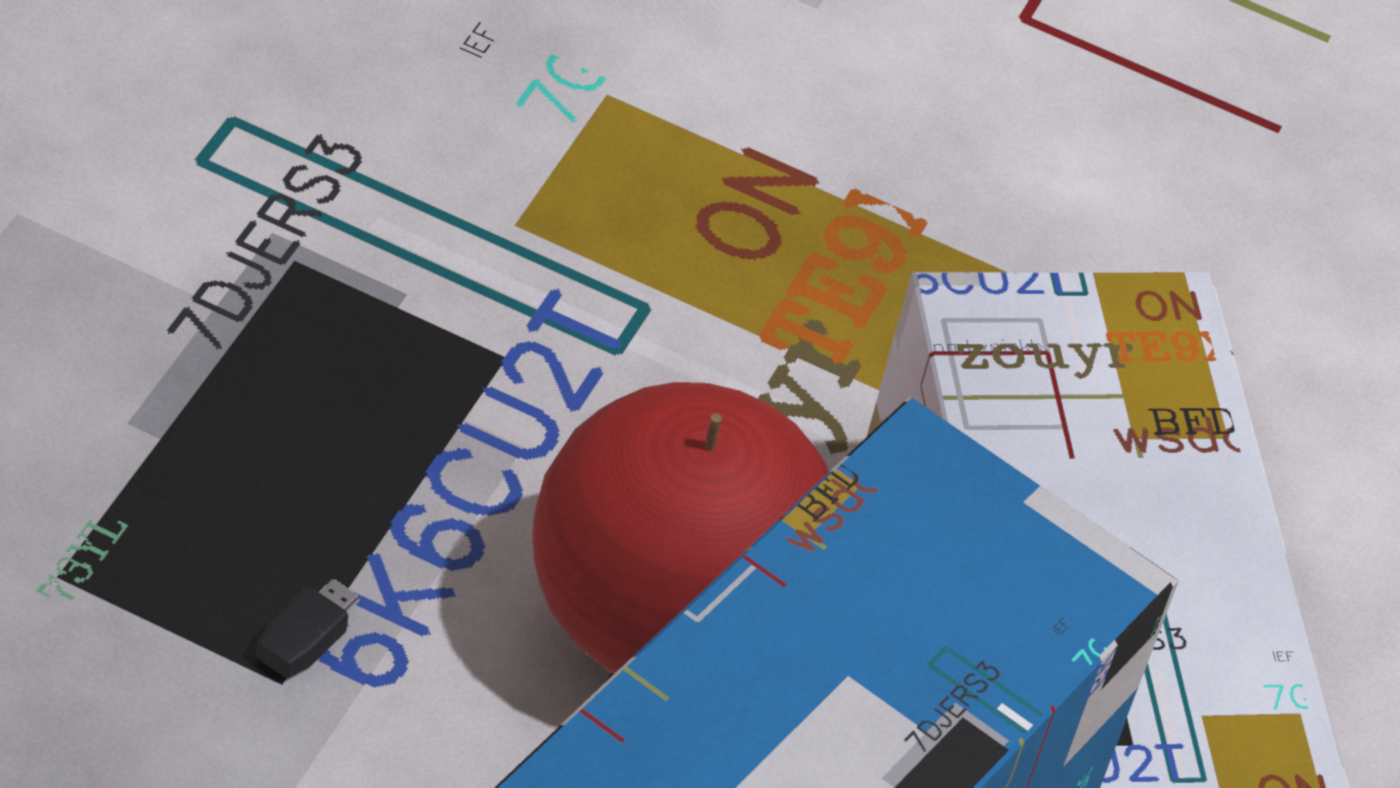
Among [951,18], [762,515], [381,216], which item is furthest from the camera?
[951,18]

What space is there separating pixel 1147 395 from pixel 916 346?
54 millimetres

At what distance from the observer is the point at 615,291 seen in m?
1.077

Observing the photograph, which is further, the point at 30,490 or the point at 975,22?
the point at 975,22

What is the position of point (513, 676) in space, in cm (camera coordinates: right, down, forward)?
(-4.3, 6.5, 99.8)

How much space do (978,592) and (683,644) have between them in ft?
0.181

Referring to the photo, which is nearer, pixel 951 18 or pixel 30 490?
pixel 30 490

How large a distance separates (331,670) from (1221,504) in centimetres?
20.5

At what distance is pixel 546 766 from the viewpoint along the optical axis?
2.387ft

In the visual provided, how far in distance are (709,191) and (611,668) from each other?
169 millimetres

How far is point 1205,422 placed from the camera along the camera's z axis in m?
0.976

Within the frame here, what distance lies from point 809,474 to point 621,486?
4.4cm

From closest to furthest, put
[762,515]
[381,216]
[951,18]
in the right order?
[762,515], [381,216], [951,18]

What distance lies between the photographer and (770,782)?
0.732 meters

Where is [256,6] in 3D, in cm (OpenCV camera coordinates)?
(-11.4, -10.0, 112.2)

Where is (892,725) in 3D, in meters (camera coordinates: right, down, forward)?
(0.033, 0.057, 0.743)

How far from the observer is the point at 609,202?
3.596ft

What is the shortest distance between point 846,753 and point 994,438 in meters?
0.235

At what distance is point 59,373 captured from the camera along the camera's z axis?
1.035m

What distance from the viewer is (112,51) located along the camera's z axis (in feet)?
3.623

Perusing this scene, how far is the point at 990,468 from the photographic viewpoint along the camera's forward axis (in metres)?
0.783

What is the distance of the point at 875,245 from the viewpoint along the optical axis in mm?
1100
